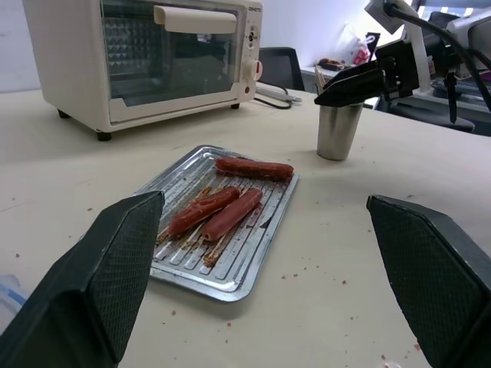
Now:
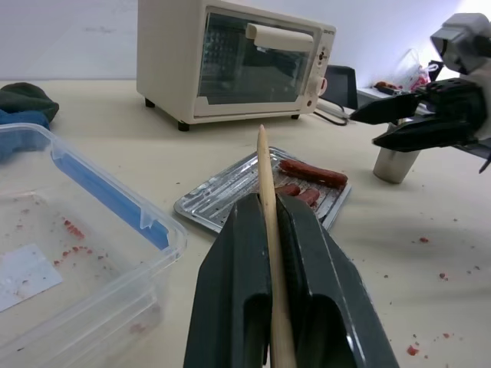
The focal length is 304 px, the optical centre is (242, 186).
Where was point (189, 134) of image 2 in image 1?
[112, 144]
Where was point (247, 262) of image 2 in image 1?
on the gripper
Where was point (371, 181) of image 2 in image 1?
[318, 164]
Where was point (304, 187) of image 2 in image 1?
[246, 186]
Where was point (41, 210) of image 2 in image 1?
out of view
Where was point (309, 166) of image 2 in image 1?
[249, 162]
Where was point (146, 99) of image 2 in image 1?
[58, 109]
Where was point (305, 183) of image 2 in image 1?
[247, 182]
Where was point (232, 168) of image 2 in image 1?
[159, 178]
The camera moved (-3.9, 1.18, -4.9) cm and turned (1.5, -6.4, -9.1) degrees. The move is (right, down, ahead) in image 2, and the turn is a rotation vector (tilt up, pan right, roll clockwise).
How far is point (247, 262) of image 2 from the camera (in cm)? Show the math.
In image 1: it moves with the camera, so can't triangulate
Depth by eye ≈ 6.4 cm
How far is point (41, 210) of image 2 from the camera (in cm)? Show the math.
In image 1: out of view, so can't triangulate
Depth by eye ≈ 25.9 cm
